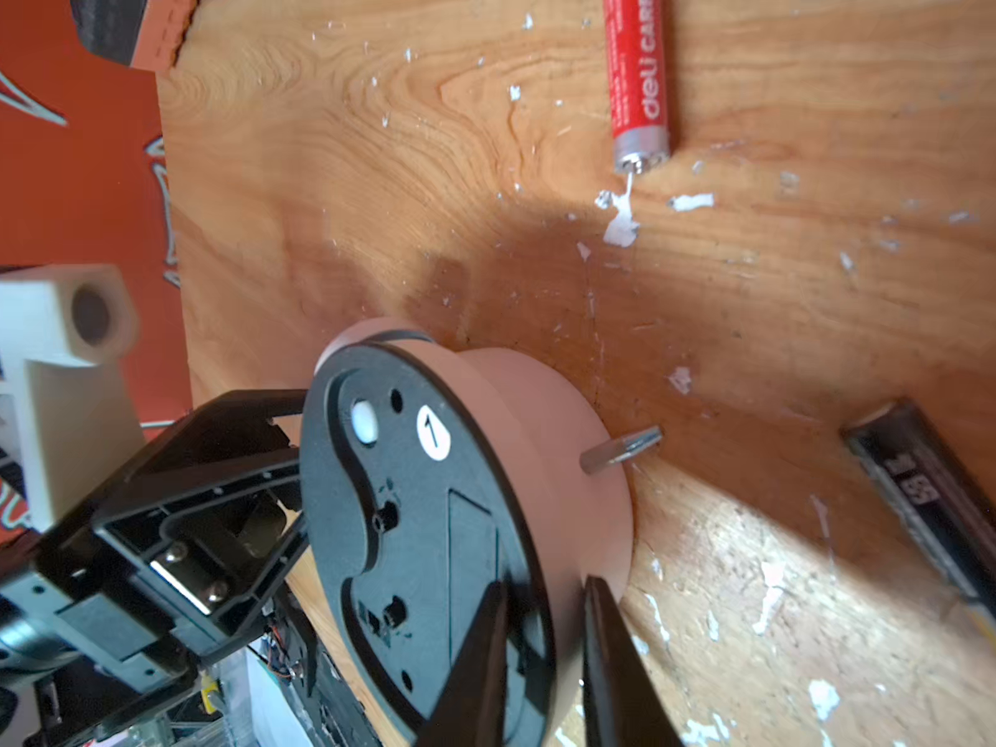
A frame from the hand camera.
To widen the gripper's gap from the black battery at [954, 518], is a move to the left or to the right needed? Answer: left
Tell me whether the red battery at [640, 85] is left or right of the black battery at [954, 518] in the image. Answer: left
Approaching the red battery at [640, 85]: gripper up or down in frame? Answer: up
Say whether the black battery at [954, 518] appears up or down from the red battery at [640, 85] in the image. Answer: down
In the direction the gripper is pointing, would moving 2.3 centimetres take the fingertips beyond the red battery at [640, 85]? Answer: nope
